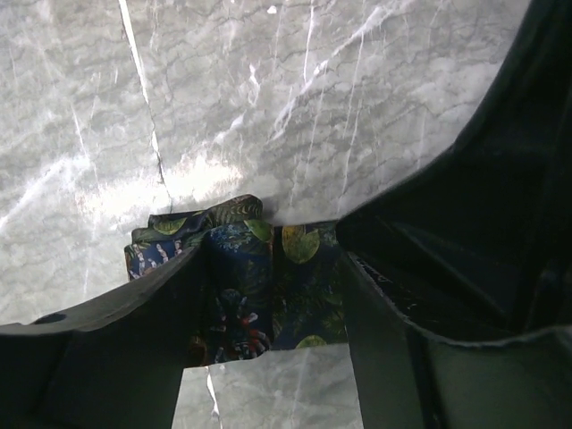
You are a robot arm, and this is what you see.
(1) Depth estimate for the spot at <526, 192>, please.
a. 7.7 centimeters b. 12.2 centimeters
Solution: a
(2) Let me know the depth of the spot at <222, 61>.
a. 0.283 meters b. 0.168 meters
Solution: b
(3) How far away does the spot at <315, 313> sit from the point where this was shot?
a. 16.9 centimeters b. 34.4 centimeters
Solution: a
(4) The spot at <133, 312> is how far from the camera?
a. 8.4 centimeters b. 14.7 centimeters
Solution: a
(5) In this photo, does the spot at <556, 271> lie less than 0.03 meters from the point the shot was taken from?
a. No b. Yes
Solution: a
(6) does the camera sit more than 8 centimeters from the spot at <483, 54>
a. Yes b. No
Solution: a
